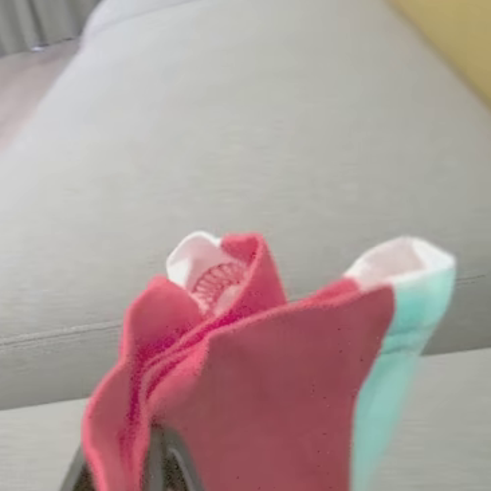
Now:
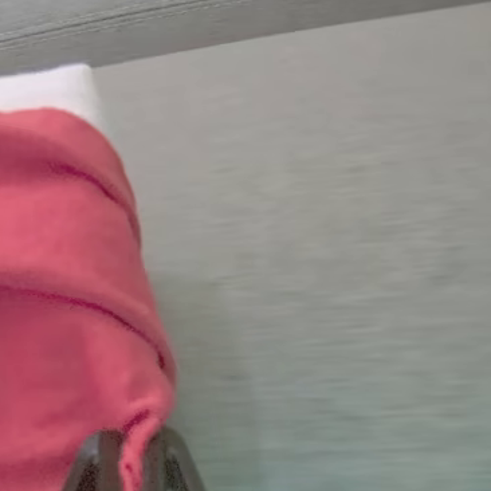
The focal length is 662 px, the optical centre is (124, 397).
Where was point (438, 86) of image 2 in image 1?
[471, 485]
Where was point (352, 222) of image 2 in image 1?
out of view
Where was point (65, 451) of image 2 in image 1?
out of view
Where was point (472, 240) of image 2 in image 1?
out of view
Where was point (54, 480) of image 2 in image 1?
out of view
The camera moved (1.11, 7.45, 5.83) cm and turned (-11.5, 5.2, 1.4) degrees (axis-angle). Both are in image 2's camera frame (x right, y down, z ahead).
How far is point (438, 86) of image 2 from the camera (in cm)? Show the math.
Match in image 1: (471, 485)
Lens distortion: small
Without the rotation = (471, 485) rotated by (11.5, -5.2, -1.4) degrees = (396, 343)
Shift in y = 343 − 86 = 257 px
Pixels from centre = 343 − 397 = -54 px
Depth = (focal length × move down − pixels from centre × move ahead) ÷ shift = (662 × 7.45 − (-54) × 5.83) ÷ 257 = (4931.9 − (-314.82)) ÷ 257 = 5246.72 ÷ 257 = 20.4 cm
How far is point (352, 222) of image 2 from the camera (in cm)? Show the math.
Match in image 1: out of view, so can't triangulate
Depth ≈ 16.3 cm
